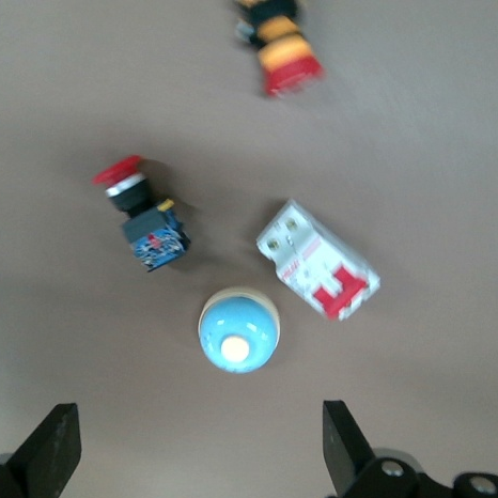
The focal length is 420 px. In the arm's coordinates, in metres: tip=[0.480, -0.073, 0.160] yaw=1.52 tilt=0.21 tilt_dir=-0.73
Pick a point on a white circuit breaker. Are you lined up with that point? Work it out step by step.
White circuit breaker: pixel (330, 277)
Going straight down, the gripper lands at: (239, 276)
Gap right in the picture ≈ 0.061 m
Gap up in the picture ≈ 0.024 m
Picture right, in the arm's axes = (cos(yaw), sin(yaw)) = (cos(1.52), sin(1.52)) = (0.051, 0.999)
Picture up, in the arm's axes = (-sin(yaw), cos(yaw)) = (-0.999, 0.051)
Move = gap right * picture right + gap up * picture up = 0.061 * (0.051, 0.999) + 0.024 * (-0.999, 0.051) = (-0.021, 0.062) m
Target = tip + move = (0.480, -0.073) + (-0.021, 0.062) = (0.459, -0.011) m
Length of the move = sqrt((-0.021)^2 + 0.062^2) = 0.065 m
Lined up (within 0.02 m)? 0.065 >= 0.02, so no
